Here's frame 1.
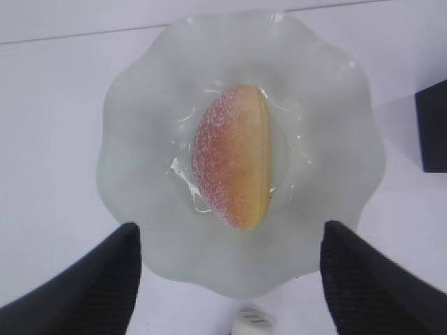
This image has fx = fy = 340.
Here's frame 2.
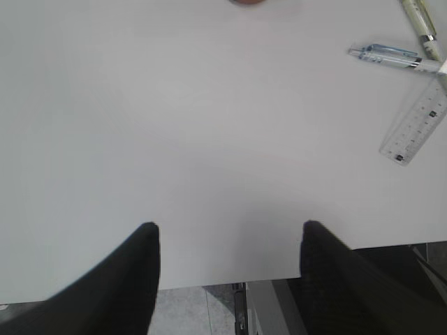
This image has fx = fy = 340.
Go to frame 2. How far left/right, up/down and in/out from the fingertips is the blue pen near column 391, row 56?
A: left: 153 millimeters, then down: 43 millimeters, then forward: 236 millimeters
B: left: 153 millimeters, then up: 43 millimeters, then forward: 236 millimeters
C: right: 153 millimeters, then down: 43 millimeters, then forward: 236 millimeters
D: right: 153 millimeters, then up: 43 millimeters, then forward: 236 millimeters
D
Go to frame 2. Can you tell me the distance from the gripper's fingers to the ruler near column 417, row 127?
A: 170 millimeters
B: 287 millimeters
B
